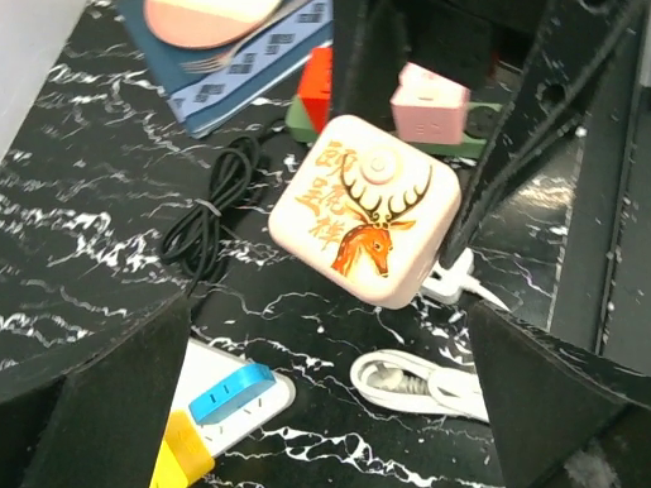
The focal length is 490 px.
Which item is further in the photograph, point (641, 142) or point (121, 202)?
point (121, 202)

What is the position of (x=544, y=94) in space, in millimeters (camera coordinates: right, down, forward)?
(71, -48, 157)

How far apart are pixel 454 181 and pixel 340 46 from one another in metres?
0.069

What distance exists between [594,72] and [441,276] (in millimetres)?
292

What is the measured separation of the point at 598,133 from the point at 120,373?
497 mm

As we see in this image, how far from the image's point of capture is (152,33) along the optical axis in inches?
26.46

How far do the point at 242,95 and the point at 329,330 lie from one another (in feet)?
1.008

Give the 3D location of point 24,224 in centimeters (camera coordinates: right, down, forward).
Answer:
(-37.5, -2.4, 61.6)

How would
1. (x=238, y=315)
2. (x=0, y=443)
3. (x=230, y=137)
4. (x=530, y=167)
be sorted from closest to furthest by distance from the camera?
(x=0, y=443) → (x=530, y=167) → (x=238, y=315) → (x=230, y=137)

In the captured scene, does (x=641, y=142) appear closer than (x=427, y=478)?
No

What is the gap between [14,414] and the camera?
70mm

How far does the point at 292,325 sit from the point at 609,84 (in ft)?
1.302

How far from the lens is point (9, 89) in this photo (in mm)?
663

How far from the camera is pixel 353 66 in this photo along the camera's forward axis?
19.0 centimetres

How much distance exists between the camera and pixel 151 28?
662 millimetres

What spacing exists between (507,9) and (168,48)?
0.581 metres

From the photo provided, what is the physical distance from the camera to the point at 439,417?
0.414 meters

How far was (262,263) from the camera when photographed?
1.672ft

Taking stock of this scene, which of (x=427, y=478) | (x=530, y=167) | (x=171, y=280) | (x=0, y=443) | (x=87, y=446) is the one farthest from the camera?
(x=171, y=280)

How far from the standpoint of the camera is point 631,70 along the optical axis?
48.5 centimetres

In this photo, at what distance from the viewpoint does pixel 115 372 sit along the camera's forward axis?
0.335 ft

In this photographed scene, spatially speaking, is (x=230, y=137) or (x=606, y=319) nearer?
(x=606, y=319)

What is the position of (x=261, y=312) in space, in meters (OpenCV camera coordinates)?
(-0.064, 0.068, 0.491)
